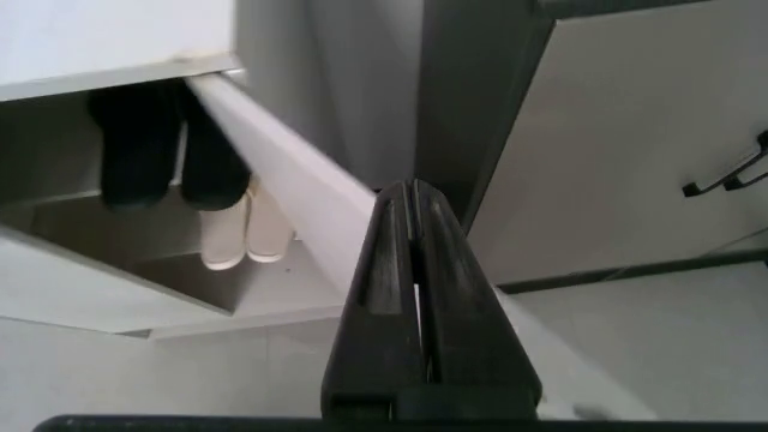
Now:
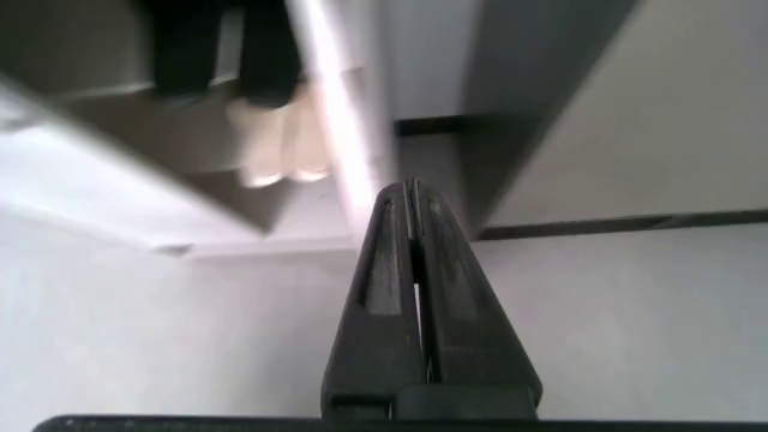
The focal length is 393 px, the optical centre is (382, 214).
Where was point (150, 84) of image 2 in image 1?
[99, 191]
